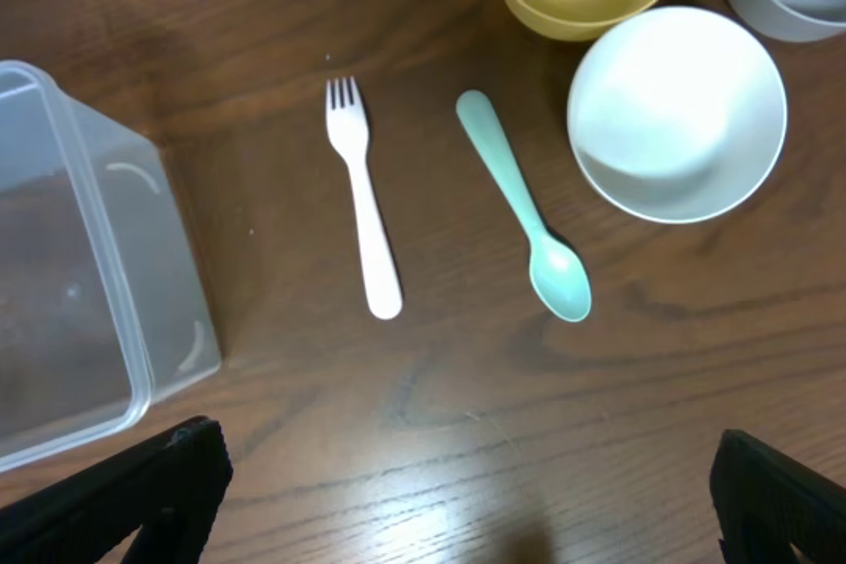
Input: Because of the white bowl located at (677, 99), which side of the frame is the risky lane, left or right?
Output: right
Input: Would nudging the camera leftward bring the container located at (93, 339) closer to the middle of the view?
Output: yes
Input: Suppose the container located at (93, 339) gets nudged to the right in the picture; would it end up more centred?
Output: yes
